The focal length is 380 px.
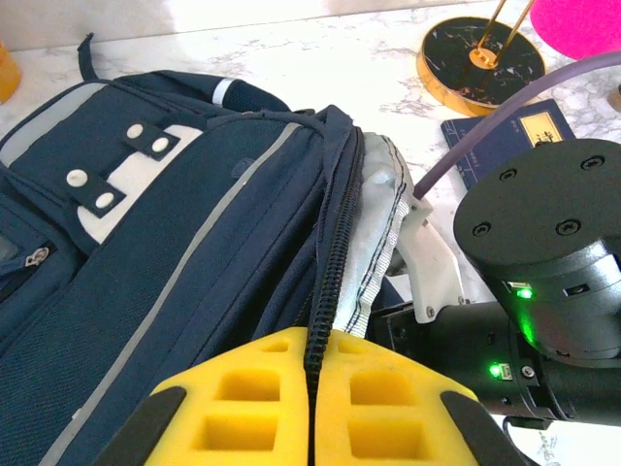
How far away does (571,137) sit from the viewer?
0.407 meters

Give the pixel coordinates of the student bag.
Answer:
(175, 252)

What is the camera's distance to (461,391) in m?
0.064

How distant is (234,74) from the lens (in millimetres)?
458

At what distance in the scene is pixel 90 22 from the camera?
43.9 centimetres

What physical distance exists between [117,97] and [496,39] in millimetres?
451

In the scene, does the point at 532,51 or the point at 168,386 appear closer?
the point at 168,386

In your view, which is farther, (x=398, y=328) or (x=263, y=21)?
(x=263, y=21)

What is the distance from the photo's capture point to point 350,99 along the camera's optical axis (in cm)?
45.1

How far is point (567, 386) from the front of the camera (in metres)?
0.153

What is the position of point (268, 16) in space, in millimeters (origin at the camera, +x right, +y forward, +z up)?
(-53, 485, 277)

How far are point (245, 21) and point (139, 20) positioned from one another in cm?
12.7

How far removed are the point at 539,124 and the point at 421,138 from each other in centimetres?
13.1

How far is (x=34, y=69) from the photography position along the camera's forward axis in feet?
1.458

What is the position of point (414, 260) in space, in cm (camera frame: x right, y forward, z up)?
(5.5, 19.9, -1.5)

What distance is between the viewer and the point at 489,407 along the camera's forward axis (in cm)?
17.9

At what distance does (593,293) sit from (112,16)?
52.6 centimetres

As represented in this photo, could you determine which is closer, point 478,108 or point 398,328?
point 398,328
